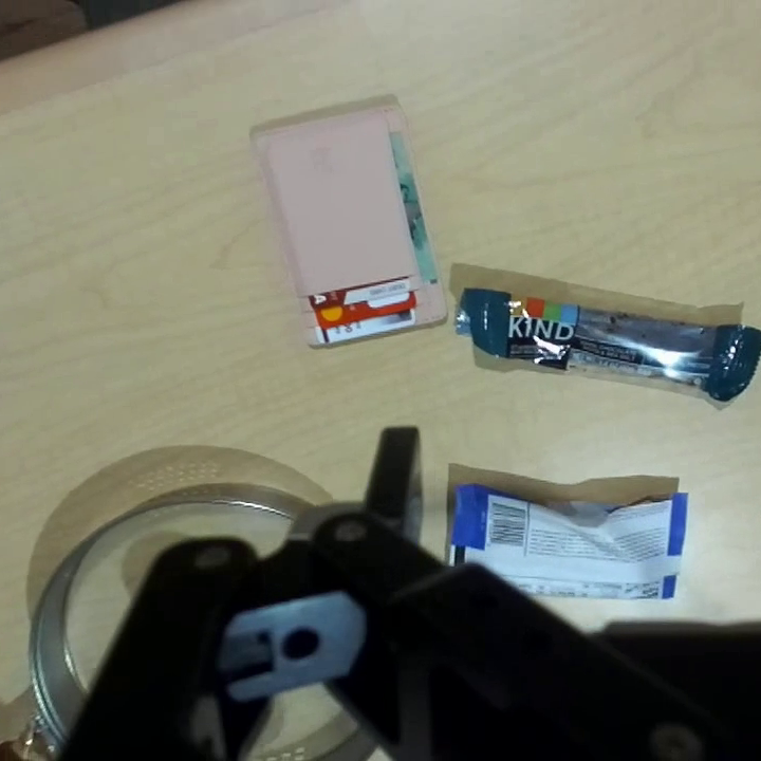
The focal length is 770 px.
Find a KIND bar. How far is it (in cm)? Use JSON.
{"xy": [562, 336], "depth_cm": 41.6}
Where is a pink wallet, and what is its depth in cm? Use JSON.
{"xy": [337, 170], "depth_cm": 39.4}
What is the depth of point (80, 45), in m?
0.382
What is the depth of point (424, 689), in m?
0.097
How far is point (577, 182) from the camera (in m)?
0.412
